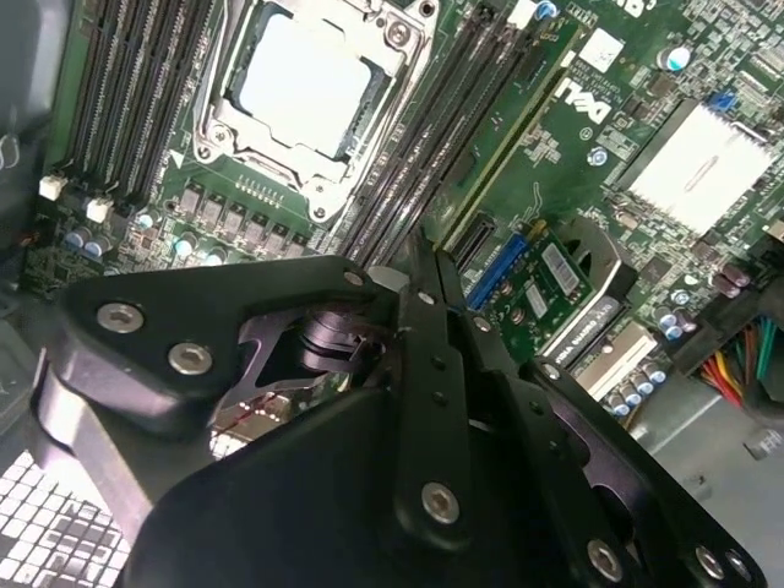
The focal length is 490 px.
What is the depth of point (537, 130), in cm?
20.3
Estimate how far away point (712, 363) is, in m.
0.229
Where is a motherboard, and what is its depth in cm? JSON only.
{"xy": [586, 147], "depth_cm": 20.6}
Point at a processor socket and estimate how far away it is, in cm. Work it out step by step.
Pixel: (316, 80)
Edge pixels: (225, 31), (395, 122)
Size in pixels = sqrt((395 - 225)^2 + (122 - 31)^2) = 193 px
Physical size ≈ 7.4 cm
Depth = focal length * physical size / size in pixels = 490 * 7.4 / 193 = 18.8 cm
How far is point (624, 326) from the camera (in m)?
0.250
